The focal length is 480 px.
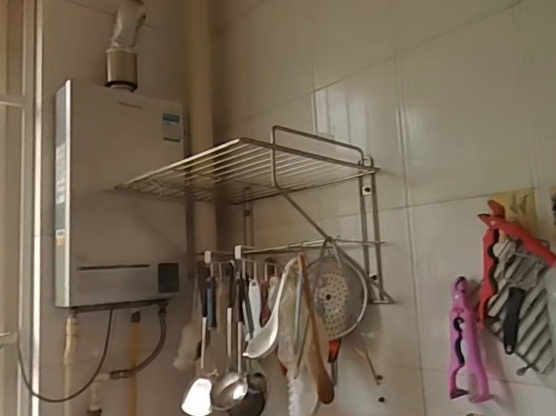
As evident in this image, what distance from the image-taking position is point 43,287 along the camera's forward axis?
1.204m

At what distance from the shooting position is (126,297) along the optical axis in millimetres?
1183

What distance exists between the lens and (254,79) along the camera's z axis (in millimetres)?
1319

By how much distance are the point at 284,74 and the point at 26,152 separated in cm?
70.3

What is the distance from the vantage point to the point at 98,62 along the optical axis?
1291 millimetres

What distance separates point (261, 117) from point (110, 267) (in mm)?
566

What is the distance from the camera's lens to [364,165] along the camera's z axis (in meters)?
1.043

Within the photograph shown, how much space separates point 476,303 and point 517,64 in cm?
42.2

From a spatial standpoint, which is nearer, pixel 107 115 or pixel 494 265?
pixel 494 265

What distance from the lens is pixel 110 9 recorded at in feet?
4.255

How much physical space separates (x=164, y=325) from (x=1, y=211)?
517mm

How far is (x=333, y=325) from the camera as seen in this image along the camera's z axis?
3.483 ft

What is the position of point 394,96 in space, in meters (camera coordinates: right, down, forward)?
(0.249, -0.237, 1.028)

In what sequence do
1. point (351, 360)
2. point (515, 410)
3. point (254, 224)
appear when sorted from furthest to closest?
point (254, 224) → point (351, 360) → point (515, 410)

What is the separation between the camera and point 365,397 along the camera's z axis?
39.68 inches

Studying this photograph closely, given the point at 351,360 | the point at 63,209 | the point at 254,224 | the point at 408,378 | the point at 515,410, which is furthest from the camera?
the point at 254,224

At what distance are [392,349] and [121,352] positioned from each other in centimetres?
69.9

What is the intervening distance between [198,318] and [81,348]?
11.46 inches

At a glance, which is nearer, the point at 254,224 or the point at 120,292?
the point at 120,292

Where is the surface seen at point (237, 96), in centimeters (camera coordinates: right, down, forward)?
(-11.6, -32.1, 139.0)

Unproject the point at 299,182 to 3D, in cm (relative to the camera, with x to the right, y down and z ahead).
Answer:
(5.2, -6.2, 115.7)

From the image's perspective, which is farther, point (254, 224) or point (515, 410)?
point (254, 224)

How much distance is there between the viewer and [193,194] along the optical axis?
130.8cm
